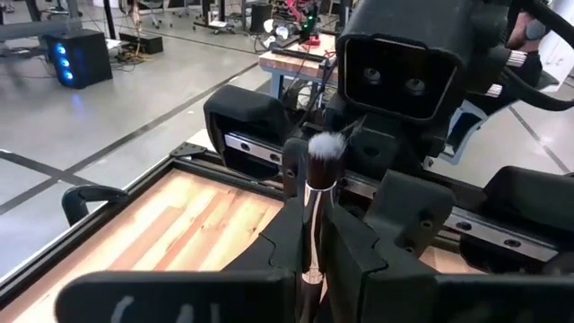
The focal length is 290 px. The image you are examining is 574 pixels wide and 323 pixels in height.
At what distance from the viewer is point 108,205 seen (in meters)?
0.499

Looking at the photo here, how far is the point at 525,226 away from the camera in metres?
0.129

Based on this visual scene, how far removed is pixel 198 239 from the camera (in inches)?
18.99

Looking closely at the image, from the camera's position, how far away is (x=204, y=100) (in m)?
3.134

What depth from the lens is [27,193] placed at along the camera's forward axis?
170.4 centimetres

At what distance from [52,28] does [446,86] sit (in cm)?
386.7

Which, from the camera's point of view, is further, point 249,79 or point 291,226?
point 249,79

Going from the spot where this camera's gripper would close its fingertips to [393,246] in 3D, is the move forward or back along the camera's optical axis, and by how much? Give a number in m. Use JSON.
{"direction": "back", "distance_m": 0.040}

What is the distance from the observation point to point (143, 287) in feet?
0.112

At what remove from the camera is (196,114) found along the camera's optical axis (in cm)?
282.0

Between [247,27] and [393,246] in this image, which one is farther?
[247,27]

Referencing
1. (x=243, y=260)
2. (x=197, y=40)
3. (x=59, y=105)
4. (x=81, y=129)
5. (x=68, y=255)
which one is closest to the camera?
(x=243, y=260)

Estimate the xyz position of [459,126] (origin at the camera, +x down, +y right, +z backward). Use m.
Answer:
(-0.226, 1.041, -1.757)

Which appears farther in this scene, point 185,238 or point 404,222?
point 185,238

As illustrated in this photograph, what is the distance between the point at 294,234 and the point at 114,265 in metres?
0.455

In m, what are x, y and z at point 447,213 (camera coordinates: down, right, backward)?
(0.020, 0.065, -0.119)

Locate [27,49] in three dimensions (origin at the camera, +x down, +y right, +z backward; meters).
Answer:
(-1.251, -2.865, -3.149)

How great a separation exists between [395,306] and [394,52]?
99mm

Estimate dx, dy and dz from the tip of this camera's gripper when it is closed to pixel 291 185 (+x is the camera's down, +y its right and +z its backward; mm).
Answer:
(-8, -9, -44)

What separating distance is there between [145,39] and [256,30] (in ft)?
6.442

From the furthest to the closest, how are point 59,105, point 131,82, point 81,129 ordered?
1. point 131,82
2. point 59,105
3. point 81,129

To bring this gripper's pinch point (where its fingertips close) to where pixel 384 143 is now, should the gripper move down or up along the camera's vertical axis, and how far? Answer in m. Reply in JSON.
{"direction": "up", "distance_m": 0.029}

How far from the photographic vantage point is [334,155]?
7.8 centimetres

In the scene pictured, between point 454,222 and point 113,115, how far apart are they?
3.029m

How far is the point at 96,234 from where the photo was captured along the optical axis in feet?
1.525

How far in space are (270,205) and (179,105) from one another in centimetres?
269.1

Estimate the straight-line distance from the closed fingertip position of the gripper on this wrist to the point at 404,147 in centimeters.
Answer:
6.1
